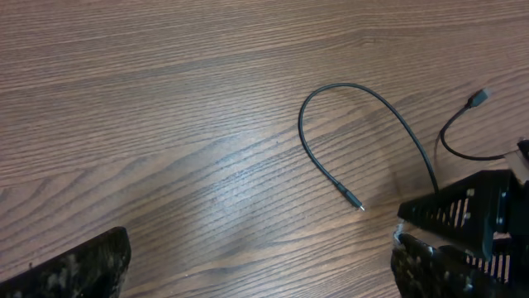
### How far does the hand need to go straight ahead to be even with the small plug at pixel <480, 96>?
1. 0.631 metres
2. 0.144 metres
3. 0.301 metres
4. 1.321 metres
3

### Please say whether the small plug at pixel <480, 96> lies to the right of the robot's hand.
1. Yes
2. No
1

